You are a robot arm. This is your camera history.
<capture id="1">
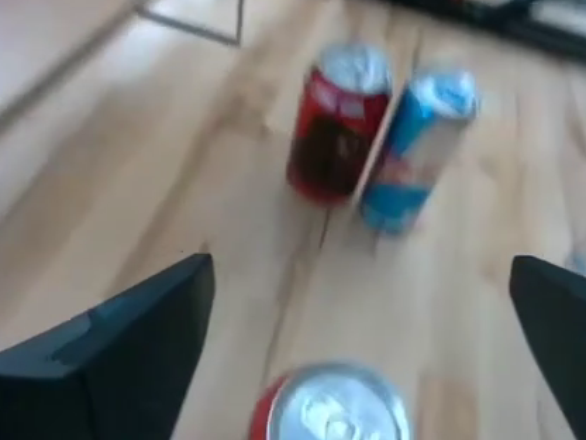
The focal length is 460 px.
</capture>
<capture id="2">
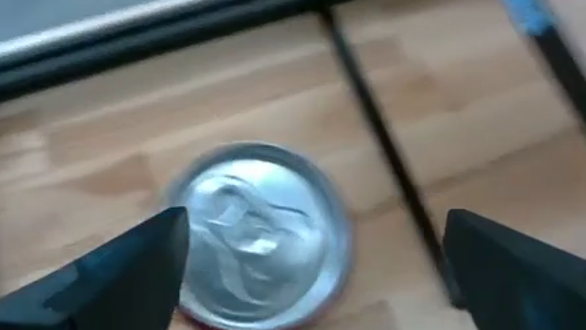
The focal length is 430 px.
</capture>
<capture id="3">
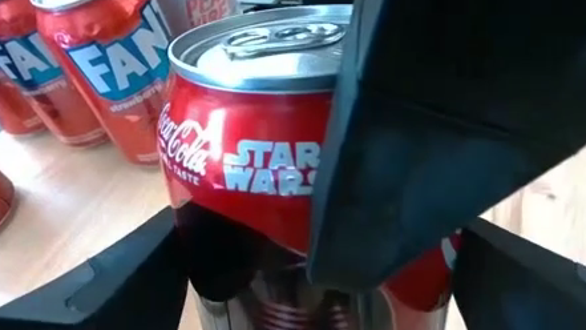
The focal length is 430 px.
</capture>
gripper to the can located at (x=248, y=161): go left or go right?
Left, judging by the image.
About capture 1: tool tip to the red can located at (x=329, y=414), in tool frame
The red can located at (x=329, y=414) is 0.8 centimetres left, 7.8 centimetres down and 3.4 centimetres forward.
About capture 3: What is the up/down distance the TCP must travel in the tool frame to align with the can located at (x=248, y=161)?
A correction of 3.0 centimetres up.
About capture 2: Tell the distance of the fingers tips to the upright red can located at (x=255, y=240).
Distance is 2.0 centimetres.
